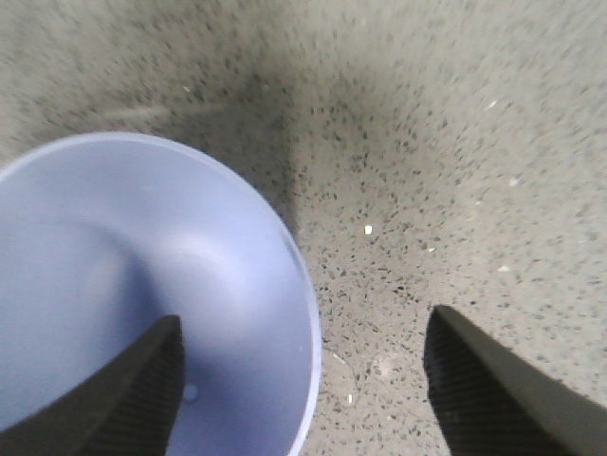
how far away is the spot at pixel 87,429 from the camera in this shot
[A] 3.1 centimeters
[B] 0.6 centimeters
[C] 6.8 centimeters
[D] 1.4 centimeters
[C]
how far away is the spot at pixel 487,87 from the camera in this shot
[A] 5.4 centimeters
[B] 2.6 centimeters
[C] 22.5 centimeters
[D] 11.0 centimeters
[C]
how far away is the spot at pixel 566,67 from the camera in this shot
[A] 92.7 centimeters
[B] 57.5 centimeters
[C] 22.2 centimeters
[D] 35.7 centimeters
[C]
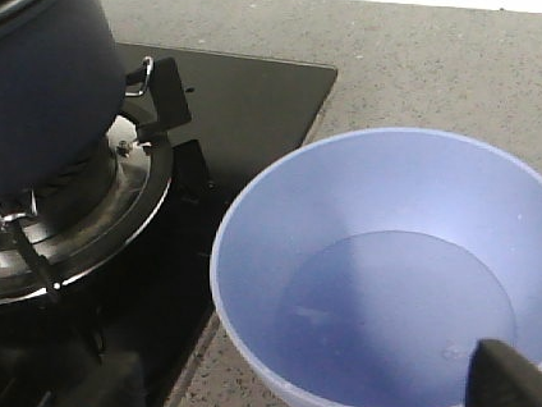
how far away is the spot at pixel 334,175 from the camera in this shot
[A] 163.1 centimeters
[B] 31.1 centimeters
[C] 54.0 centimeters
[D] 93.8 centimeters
[B]
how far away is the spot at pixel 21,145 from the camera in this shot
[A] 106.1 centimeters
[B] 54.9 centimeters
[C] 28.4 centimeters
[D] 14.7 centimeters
[C]
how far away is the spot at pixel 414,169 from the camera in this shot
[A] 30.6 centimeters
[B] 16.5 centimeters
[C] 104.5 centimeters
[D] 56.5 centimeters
[A]
